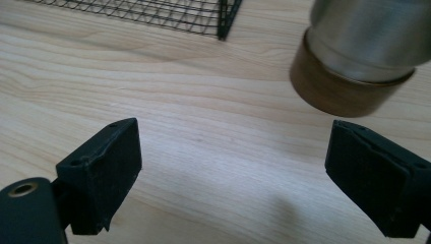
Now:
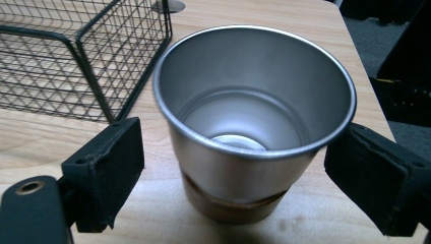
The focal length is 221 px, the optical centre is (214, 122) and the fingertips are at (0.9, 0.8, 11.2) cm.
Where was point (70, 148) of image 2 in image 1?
[185, 52]
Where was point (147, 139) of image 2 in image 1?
[251, 51]
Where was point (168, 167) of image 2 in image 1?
[276, 72]
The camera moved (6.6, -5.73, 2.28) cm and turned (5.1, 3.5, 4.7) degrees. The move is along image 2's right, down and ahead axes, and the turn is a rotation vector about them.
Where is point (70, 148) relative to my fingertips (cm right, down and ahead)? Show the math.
Same point in image 1: (185, 52)
Lens distortion: small
With the camera's turn undone = (185, 52) rotated by (-5.1, -3.5, -4.7) degrees = (167, 76)
Disparity in x = 167 - 70 = 97 px
Pixels from centre = 167 - 214 = -47 px
Depth = (focal length × move right - pixels from centre × move ahead) / disparity = (221 × 6.6 - (-47) × 2.28) / 97 = (1458.6 - (-107.16)) / 97 = 1565.76 / 97 = 16.1 cm
Right of the camera = (x - centre x) × depth / focal length = (70 - 214) × 16.1 / 221 = -10.5 cm
Down from the camera = (y - centre y) × depth / focal length = (148 - 122) × 16.1 / 221 = 1.9 cm
Offset = (right, down, depth) - fingertips = (-10.5, 1.9, 16.1) - (0.9, 0.8, 11.2) = (-11.4, 1.1, 4.9) cm
Is that point where the fingertips would close? no
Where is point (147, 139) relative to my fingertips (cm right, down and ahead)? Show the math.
Same point in image 1: (251, 51)
Lens distortion: small
With the camera's turn undone = (251, 51) rotated by (-5.1, -3.5, -4.7) degrees = (232, 70)
Disparity in x = 232 - 147 = 85 px
Pixels from centre = 232 - 214 = 18 px
Depth = (focal length × move right - pixels from centre × move ahead) / disparity = (221 × 6.6 - 18 × 2.28) / 85 = (1458.6 - 41.04) / 85 = 1417.56 / 85 = 16.7 cm
Right of the camera = (x - centre x) × depth / focal length = (147 - 214) × 16.7 / 221 = -5.1 cm
Down from the camera = (y - centre y) × depth / focal length = (139 - 122) × 16.7 / 221 = 1.3 cm
Offset = (right, down, depth) - fingertips = (-5.1, 1.3, 16.7) - (0.9, 0.8, 11.2) = (-6.0, 0.5, 5.5) cm
Is that point where the fingertips would close? no
